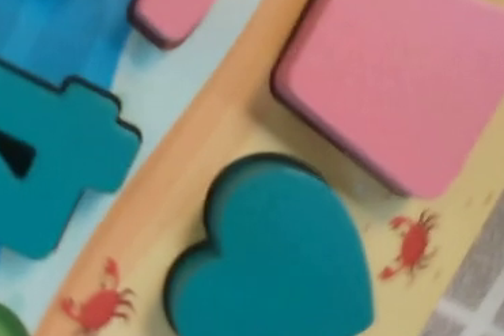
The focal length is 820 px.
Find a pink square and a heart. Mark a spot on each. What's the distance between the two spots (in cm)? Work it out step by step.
Pink square: at (400, 63), depth ≈ 12.9 cm
Heart: at (273, 290), depth ≈ 13.9 cm
Gap in the image plane ≈ 4.0 cm
Depth gap = 13.9 − 12.9 = 1.0 cm
Distance = √(gap in the image plane² + depth gap²) = √(4.0² + 1.0²) = 4.1 cm
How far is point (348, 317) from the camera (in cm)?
14.2
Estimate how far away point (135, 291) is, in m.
0.14
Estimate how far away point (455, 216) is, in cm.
14.5
